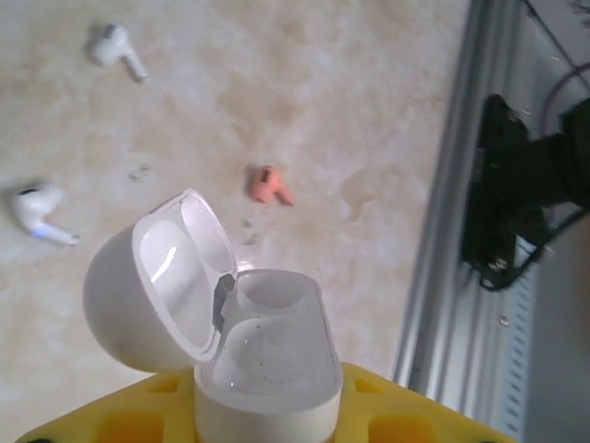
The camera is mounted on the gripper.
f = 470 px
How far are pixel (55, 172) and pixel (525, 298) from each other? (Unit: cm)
42.8 centimeters.

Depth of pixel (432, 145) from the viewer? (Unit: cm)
41.8 centimeters.

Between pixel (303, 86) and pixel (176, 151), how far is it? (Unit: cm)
11.9 centimeters.

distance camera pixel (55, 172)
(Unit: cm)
21.4 centimeters.

